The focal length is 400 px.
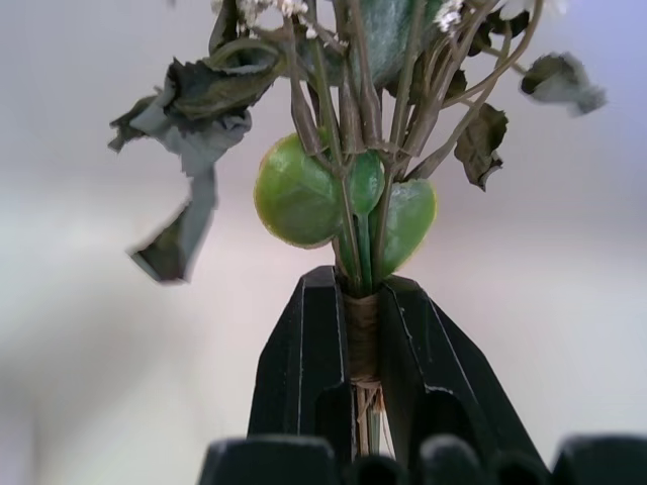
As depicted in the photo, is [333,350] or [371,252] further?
[371,252]

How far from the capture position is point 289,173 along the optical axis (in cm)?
8.3

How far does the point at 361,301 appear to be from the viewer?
8.6cm

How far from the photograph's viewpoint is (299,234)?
85mm

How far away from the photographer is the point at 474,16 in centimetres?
8.3

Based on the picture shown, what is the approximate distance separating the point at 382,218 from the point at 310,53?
37mm

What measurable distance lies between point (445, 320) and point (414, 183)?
32 millimetres

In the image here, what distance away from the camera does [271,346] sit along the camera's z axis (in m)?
0.069

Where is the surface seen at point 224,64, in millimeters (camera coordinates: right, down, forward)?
(-20, -37, 83)

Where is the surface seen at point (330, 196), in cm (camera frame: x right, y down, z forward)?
(0.2, -0.9, 8.4)

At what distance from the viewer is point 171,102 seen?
8.3 cm

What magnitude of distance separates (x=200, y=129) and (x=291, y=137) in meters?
0.019

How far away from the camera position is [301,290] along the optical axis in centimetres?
8.5

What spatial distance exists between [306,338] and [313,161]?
3.6 cm

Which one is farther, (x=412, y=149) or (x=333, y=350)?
(x=412, y=149)

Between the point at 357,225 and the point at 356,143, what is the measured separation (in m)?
0.017

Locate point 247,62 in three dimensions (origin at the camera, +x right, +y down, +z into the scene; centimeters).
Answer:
(-1.5, -3.8, 8.4)

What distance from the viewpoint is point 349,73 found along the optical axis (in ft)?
0.262

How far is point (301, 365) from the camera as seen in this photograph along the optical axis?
64 millimetres

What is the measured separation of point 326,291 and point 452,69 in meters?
0.055
